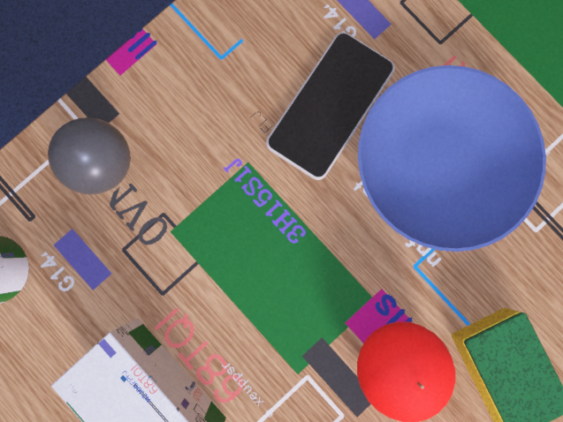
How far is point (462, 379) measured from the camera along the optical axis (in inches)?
17.34

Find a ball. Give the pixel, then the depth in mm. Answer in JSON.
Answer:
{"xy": [88, 155], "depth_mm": 386}

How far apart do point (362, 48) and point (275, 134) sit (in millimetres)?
125

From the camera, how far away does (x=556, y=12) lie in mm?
471

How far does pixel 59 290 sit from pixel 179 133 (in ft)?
0.637

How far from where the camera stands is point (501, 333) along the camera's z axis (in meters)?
0.408

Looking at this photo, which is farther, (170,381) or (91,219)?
(91,219)

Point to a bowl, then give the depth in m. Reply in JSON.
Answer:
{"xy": [452, 158], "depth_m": 0.454}

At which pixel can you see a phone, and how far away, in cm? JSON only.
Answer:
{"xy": [330, 106], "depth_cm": 45.2}

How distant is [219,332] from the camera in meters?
0.442

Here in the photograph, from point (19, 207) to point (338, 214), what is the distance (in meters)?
0.318

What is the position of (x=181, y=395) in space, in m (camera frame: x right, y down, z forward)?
(-0.085, 0.158, 0.388)

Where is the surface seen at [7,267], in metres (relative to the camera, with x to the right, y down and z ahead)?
(-0.245, 0.050, 0.406)

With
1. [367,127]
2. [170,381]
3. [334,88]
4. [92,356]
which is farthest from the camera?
[334,88]

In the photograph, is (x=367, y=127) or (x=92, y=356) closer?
(x=92, y=356)

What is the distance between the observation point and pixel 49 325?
441 mm

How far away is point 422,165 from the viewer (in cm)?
45.3

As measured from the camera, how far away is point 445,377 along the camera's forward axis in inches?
14.59

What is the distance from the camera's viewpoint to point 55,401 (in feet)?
1.427

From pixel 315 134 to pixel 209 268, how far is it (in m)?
0.169
